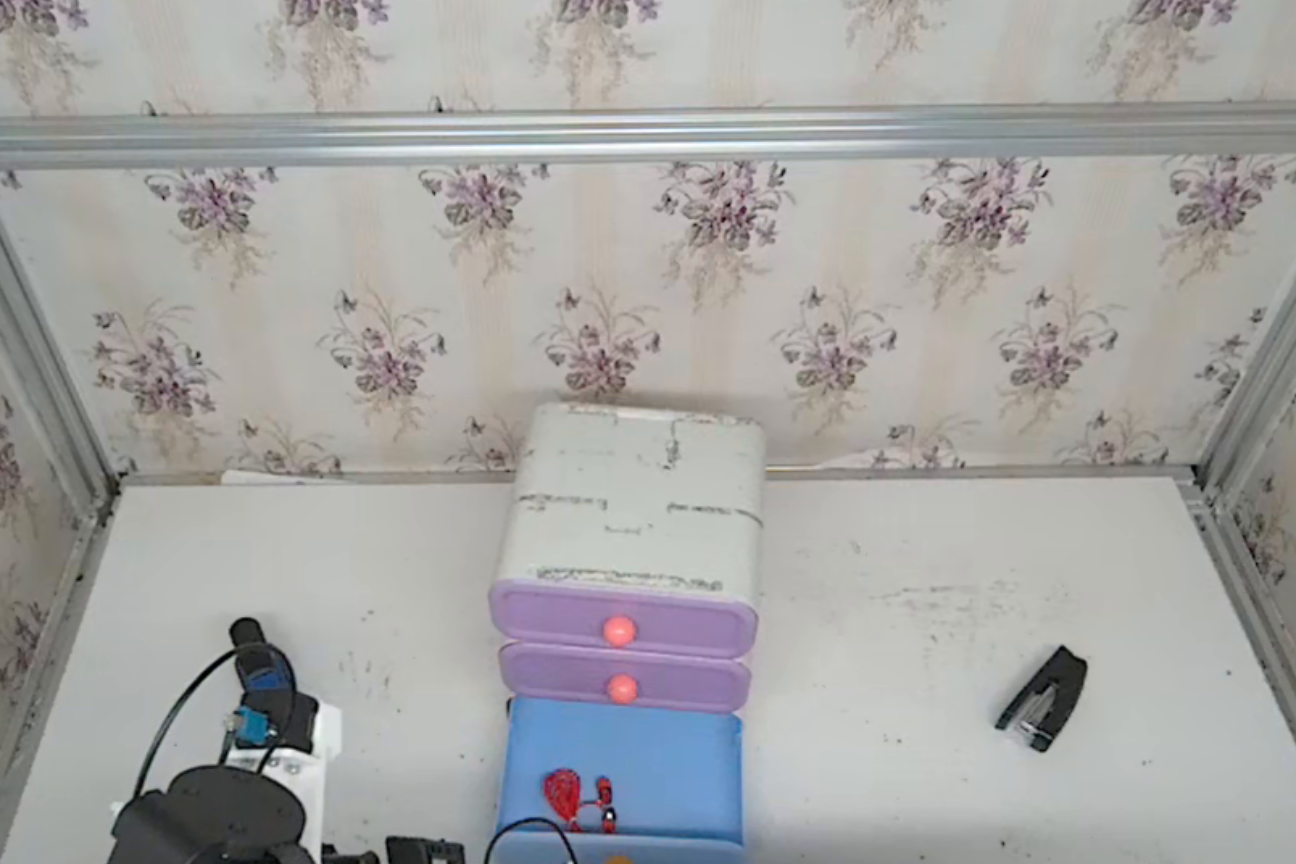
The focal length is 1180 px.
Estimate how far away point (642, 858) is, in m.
0.916
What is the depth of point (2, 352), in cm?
109.5
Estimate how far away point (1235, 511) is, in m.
1.271
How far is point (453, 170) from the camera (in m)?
1.018
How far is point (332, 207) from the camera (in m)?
1.037
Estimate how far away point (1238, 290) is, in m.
1.102
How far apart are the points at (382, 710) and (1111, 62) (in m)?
0.818
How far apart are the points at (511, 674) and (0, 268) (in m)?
0.588
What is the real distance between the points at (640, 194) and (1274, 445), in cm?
70.1
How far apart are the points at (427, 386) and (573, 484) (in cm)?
33.7
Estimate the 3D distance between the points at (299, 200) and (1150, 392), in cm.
85.1
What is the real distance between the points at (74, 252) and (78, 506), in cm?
29.7
